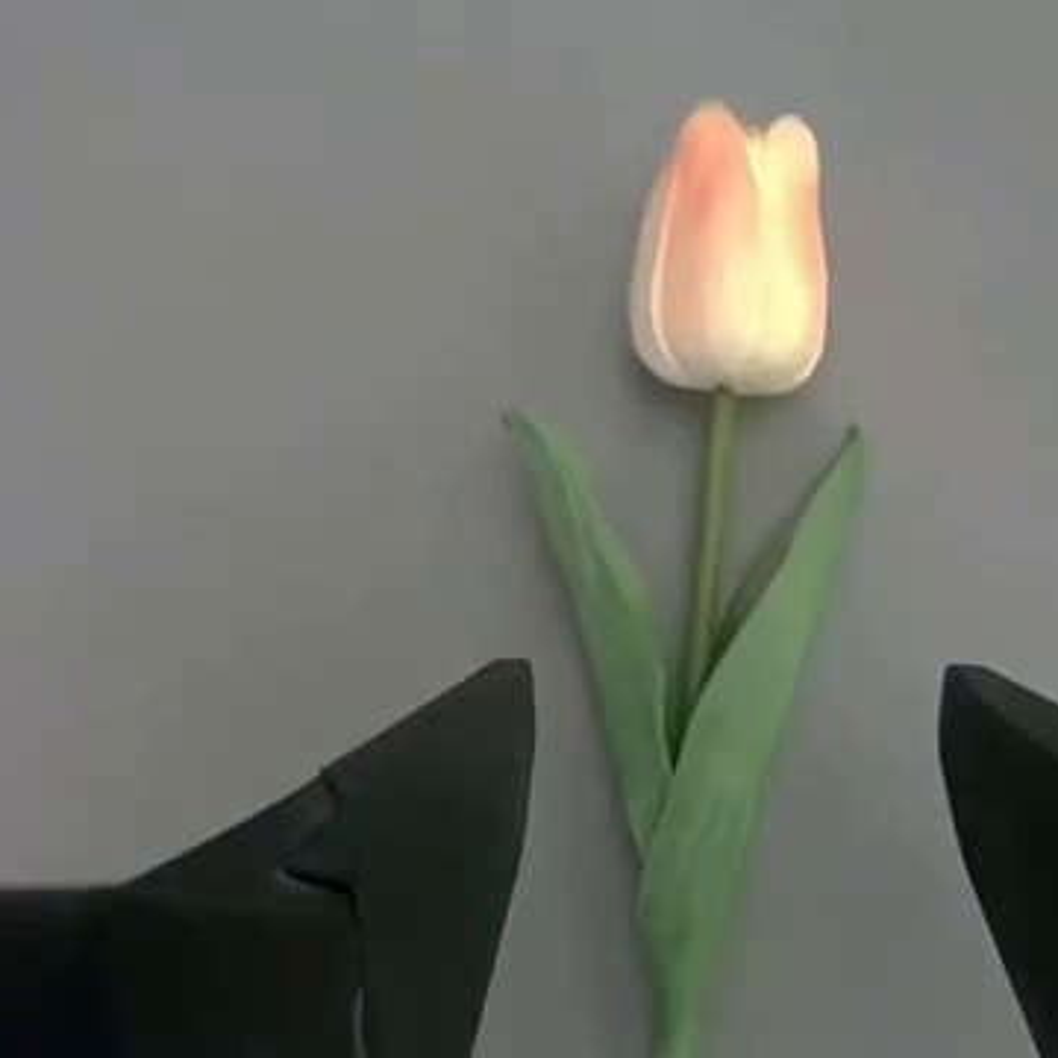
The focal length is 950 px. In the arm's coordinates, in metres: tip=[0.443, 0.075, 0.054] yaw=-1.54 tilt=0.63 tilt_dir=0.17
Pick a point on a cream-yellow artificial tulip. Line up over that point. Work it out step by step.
Cream-yellow artificial tulip: pixel (727, 265)
Spot straight below the gripper: (750, 716)
Offset right in the picture ≈ -0.002 m
Offset up in the picture ≈ 0.068 m
Picture right, in the arm's axes = (cos(yaw), sin(yaw)) = (cos(-1.54), sin(-1.54)) = (0.031, -1.000)
Picture up, in the arm's axes = (-sin(yaw), cos(yaw)) = (1.000, 0.031)
Move = offset right × picture right + offset up × picture up = -0.002 × (0.031, -1.000) + 0.068 × (1.000, 0.031) = (0.068, 0.004) m
New position = tip + move = (0.443, 0.075) + (0.068, 0.004) = (0.511, 0.079) m
Distance to move = √(0.068² + 0.004²) = 0.068 m
Already lined up (within 0.02 m)? 0.068 ≥ 0.02, so no
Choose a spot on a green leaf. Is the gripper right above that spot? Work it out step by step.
Green leaf: pixel (603, 577)
Spot straight below the gripper: (750, 716)
Offset right in the picture ≈ -0.023 m
Offset up in the picture ≈ 0.022 m
Picture right, in the arm's axes = (cos(yaw), sin(yaw)) = (cos(-1.54), sin(-1.54)) = (0.031, -1.000)
Picture up, in the arm's axes = (-sin(yaw), cos(yaw)) = (1.000, 0.031)
Move = offset right × picture right + offset up × picture up = -0.023 × (0.031, -1.000) + 0.022 × (1.000, 0.031) = (0.021, 0.024) m
New position = tip + move = (0.443, 0.075) + (0.021, 0.024) = (0.464, 0.099) m
Distance to move = √(0.021² + 0.024²) = 0.032 m
Lined up (within 0.02 m)? 0.032 ≥ 0.02, so no
